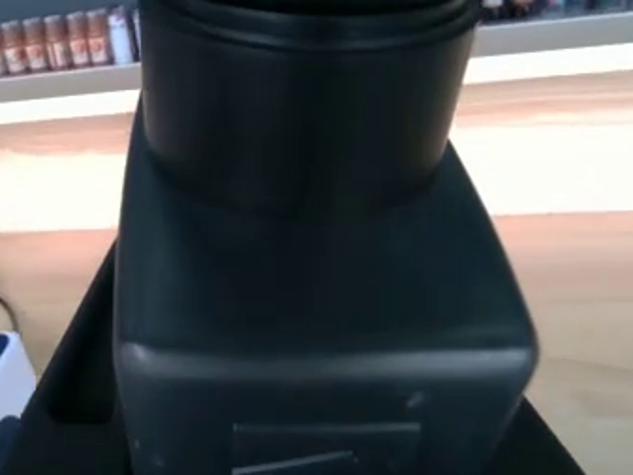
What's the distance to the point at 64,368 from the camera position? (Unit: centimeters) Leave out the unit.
8.0
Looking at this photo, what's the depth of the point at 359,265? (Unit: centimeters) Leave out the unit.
6.1
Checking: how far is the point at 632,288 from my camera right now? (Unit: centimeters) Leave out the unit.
51.2
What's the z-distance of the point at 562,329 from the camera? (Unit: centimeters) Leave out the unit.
47.1
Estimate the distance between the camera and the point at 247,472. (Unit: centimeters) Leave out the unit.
6.0
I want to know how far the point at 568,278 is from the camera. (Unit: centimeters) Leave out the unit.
52.6
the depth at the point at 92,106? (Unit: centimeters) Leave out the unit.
51.4
